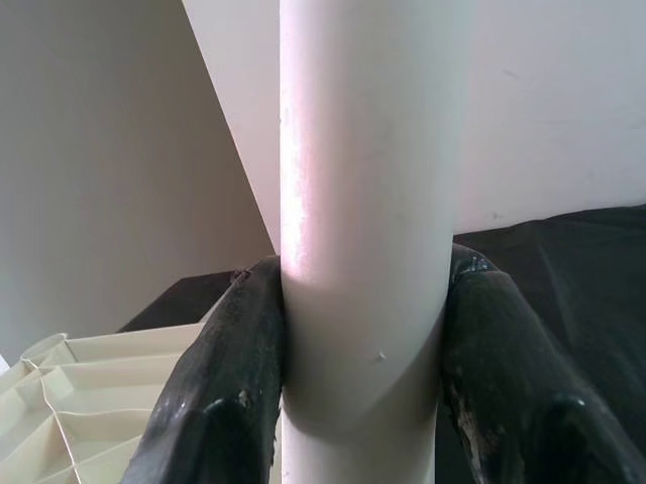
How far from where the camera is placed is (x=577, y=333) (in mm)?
310

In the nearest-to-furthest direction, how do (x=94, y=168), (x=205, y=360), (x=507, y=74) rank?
(x=205, y=360) < (x=507, y=74) < (x=94, y=168)

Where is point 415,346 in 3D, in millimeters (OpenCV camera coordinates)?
(16, 19, 72)

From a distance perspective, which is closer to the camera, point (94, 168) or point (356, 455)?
point (356, 455)

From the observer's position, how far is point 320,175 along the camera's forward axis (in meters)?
0.068

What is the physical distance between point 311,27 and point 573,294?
379 millimetres

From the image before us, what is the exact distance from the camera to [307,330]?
7.4cm

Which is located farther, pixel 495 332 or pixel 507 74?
pixel 507 74

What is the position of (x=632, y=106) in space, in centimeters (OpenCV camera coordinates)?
(30.8, -12.9, 40.5)

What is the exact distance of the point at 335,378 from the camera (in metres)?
0.073

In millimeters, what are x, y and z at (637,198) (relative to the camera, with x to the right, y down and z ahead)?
(330, -40, 427)

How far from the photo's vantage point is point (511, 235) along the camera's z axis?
479 millimetres

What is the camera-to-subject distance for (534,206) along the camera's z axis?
0.465m

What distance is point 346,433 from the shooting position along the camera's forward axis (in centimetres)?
7.6

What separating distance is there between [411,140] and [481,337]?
0.107ft

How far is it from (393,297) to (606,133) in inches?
18.27

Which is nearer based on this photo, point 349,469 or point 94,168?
point 349,469

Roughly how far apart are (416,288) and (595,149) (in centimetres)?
46.0

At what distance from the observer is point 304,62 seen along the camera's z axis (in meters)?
0.067

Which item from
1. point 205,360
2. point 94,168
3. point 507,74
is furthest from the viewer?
point 94,168

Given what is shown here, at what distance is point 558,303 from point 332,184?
14.13 inches

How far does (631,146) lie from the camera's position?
0.415 m

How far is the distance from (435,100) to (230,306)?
4.9cm
